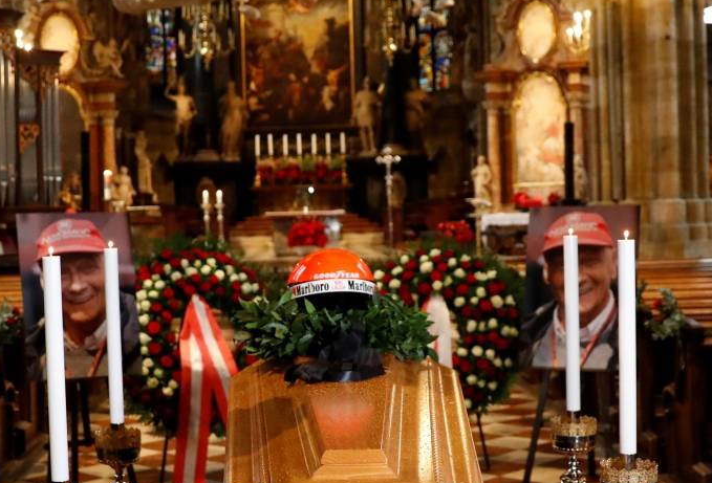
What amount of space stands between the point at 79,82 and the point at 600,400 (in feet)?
53.9

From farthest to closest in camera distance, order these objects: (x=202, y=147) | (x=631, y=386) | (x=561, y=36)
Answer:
(x=202, y=147) → (x=561, y=36) → (x=631, y=386)

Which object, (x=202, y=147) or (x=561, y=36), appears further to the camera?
(x=202, y=147)

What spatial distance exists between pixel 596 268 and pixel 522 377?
4.53 m

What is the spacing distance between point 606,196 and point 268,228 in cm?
1053

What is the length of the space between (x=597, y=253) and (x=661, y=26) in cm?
813

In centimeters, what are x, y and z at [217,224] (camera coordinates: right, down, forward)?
(-273, -33, 2150)

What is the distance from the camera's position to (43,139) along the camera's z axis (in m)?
13.5

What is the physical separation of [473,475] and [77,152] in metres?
19.7

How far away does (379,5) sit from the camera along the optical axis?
25596mm

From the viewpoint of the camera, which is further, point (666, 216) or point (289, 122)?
point (289, 122)

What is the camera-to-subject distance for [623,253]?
6.56 ft

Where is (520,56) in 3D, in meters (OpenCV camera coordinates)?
(2.55, -2.88, 16.94)

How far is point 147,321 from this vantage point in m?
5.96

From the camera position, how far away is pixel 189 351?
15.1 feet

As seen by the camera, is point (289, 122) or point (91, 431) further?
point (289, 122)

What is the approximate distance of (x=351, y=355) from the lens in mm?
2175

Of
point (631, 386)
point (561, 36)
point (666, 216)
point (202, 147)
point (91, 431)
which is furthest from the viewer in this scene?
point (202, 147)

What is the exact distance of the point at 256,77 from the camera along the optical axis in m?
26.0

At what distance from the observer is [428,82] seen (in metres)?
25.6

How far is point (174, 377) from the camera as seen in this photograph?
588 cm

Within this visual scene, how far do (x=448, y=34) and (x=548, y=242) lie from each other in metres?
20.5

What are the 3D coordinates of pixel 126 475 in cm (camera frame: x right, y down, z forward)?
(-50, 50, 235)
